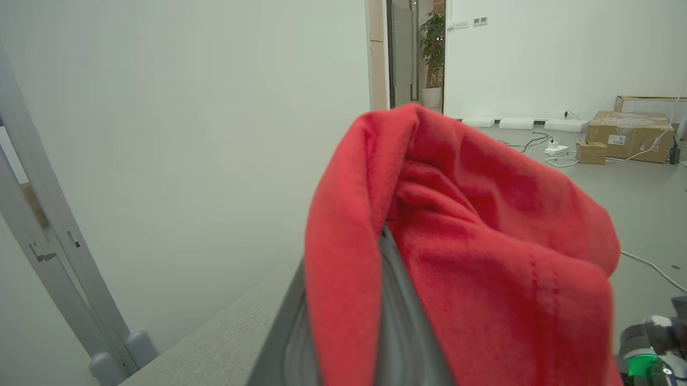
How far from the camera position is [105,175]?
475 mm

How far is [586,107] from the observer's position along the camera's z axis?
8.791 feet

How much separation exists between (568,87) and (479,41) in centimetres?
109.7

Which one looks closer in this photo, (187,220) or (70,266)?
(70,266)

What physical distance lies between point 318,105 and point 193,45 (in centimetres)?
40.3

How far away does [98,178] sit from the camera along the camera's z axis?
1.534ft

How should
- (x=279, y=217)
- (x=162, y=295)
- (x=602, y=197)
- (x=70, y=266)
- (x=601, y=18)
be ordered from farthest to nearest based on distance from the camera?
(x=601, y=18) > (x=602, y=197) > (x=279, y=217) > (x=162, y=295) > (x=70, y=266)

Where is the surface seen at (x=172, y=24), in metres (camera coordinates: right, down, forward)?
(-0.352, -0.330, 0.521)

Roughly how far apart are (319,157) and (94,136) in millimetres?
588

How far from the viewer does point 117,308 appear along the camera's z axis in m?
0.519

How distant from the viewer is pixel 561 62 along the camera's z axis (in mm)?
2692

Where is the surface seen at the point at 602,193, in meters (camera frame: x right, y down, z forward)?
(1.470, 0.050, 1.436)

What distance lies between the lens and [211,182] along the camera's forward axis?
63.7cm

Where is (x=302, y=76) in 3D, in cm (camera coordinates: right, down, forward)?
(-12.6, -33.6, 81.0)

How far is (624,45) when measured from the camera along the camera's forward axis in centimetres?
234.3

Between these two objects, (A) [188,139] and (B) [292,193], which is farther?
(B) [292,193]

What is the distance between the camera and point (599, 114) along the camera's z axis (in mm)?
2408

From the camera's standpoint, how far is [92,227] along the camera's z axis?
469 mm

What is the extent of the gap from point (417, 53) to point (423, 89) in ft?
2.021

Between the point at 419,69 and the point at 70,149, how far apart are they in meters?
5.063

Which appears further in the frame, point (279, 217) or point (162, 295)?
point (279, 217)

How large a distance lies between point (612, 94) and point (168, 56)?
12.215ft

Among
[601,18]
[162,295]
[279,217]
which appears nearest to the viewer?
[162,295]
